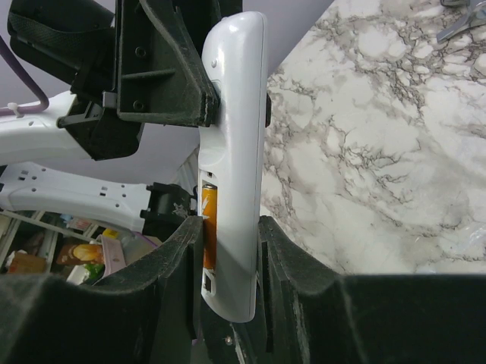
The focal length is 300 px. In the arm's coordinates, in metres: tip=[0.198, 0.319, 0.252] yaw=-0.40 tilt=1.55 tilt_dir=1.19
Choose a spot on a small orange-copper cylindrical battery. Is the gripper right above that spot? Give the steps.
Small orange-copper cylindrical battery: at (209, 191)
Going straight down, the gripper lands at: (405, 314)
Offset right in the picture ≈ 0.007 m, after correcting for the viewing angle (in raw pixels, the point is left of the landing spot)
Offset up in the picture ≈ 0.005 m
Picture right, in the arm's axes = (cos(yaw), sin(yaw)) = (cos(-0.40), sin(-0.40)) = (0.921, -0.389)
Picture up, in the arm's axes = (-sin(yaw), cos(yaw)) = (0.389, 0.921)
Move = offset right × picture right + offset up × picture up = 0.007 × (0.921, -0.389) + 0.005 × (0.389, 0.921) = (0.008, 0.002) m
New position = tip + move = (0.198, 0.319) + (0.008, 0.002) = (0.206, 0.321) m
Length of the move = √(0.008² + 0.002²) = 0.008 m
Lined up (within 0.02 m)? 0.008 < 0.02, so yes
